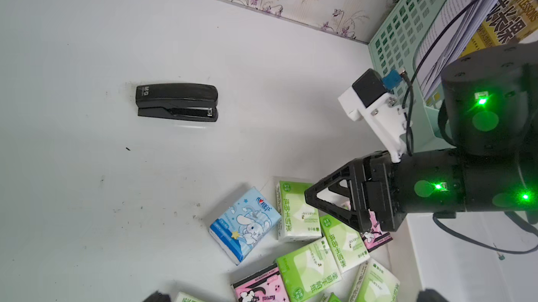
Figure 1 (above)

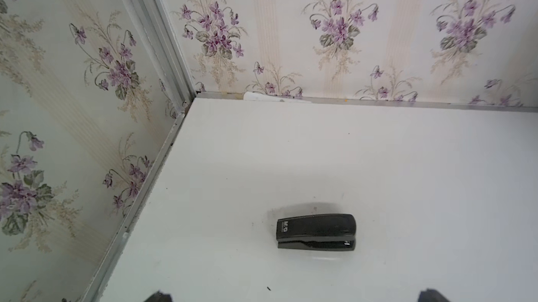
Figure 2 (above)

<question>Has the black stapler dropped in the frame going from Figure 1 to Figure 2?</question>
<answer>yes</answer>
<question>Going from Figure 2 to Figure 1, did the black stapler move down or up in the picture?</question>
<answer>up</answer>
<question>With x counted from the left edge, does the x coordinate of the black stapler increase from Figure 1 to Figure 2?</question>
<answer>yes</answer>
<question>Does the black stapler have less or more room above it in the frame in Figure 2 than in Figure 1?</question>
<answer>more</answer>
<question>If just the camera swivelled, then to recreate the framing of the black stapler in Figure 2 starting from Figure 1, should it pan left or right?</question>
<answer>left</answer>
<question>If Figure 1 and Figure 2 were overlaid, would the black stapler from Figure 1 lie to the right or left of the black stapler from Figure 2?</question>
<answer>left</answer>
